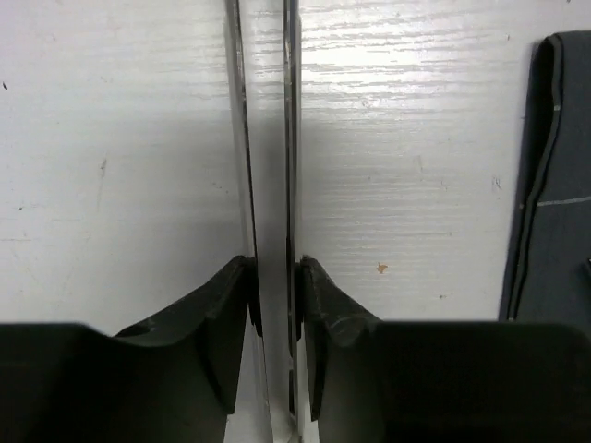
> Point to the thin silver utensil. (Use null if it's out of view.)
<265, 137>
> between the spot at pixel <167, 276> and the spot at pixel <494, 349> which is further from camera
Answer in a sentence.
The spot at pixel <167, 276> lies farther out.
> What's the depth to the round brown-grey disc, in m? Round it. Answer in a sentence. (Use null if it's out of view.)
null
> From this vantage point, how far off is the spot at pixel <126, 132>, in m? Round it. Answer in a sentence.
The depth is 0.14 m.
